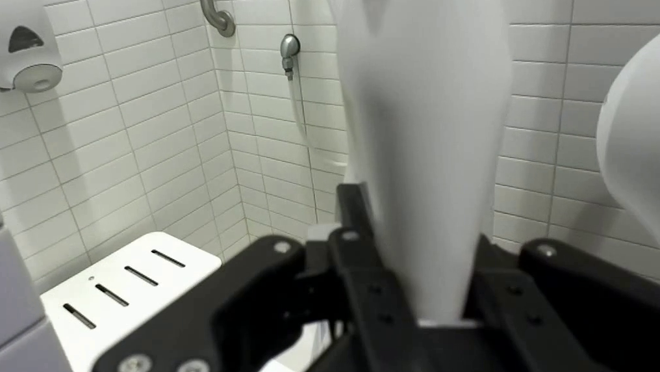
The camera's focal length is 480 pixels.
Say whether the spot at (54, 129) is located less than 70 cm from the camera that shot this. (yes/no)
No
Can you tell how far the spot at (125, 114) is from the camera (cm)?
Depth: 133.1 cm.
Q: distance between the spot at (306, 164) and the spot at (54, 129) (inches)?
That's roughly 28.7 in.
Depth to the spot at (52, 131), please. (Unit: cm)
About 116.6 cm.
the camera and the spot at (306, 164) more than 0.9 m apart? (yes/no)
Yes
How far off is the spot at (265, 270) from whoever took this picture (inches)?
Maybe 4.4 in.
